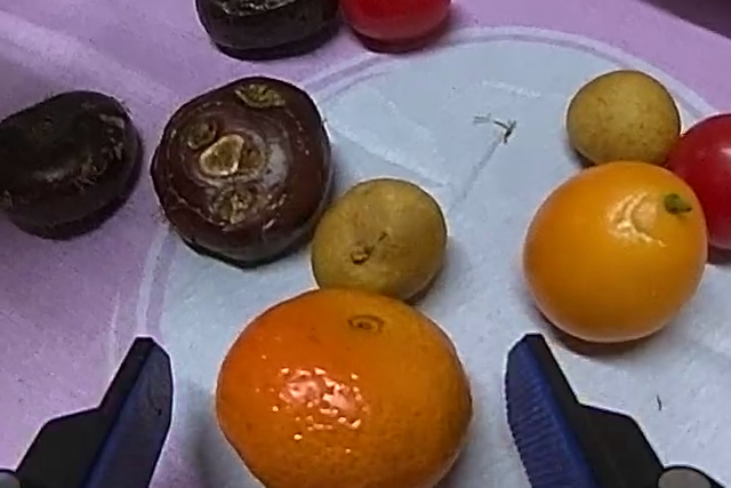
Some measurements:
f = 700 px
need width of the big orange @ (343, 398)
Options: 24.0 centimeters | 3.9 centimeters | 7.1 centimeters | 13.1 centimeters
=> 3.9 centimeters
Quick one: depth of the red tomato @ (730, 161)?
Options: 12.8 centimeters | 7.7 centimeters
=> 12.8 centimeters
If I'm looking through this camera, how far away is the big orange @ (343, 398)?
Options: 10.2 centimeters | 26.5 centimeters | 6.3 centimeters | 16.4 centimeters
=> 10.2 centimeters
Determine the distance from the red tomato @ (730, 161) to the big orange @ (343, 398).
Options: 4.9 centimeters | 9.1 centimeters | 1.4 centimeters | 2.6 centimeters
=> 9.1 centimeters
